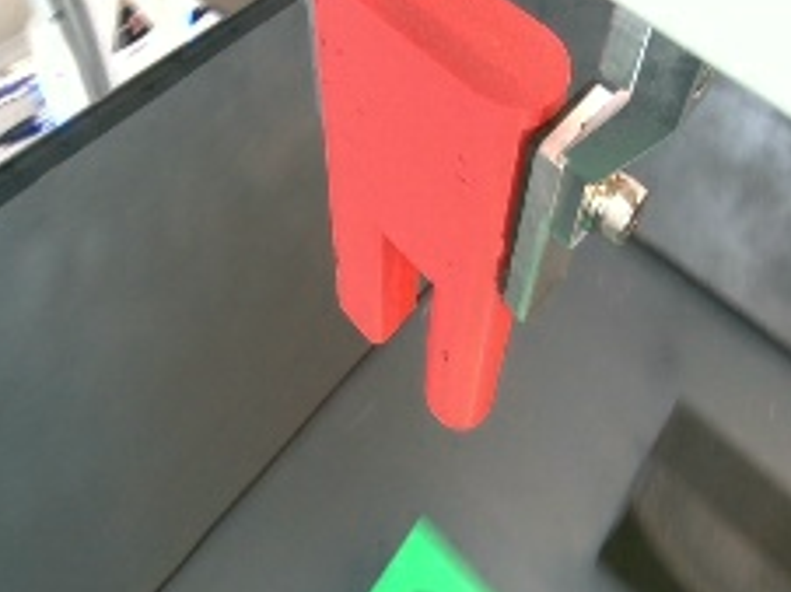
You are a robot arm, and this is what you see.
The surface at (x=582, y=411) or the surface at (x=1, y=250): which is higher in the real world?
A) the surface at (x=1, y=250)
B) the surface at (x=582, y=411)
A) the surface at (x=1, y=250)
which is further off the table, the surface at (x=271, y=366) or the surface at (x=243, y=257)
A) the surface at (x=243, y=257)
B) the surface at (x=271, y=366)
A) the surface at (x=243, y=257)
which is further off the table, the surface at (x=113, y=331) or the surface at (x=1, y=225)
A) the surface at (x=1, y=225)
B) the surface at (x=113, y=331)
A) the surface at (x=1, y=225)
